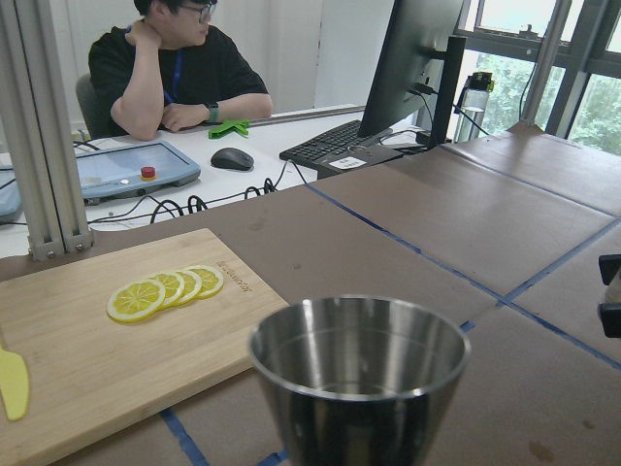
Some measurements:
Prompt: the depth at pixel (560, 449)? Report lengths in cm.
Response: 37.9 centimetres

Prompt: Depth to pixel (105, 184), please. Report lengths in cm.
Response: 91.2 centimetres

Prompt: Estimate depth: pixel (123, 109). Report lengths in cm.
Response: 119.5 centimetres

Prompt: What's the depth to pixel (415, 96)? Report lengths in cm.
Response: 112.5 centimetres

Prompt: Compute the depth of pixel (431, 34) in camera coordinates. Report lengths in cm.
Response: 103.7 centimetres

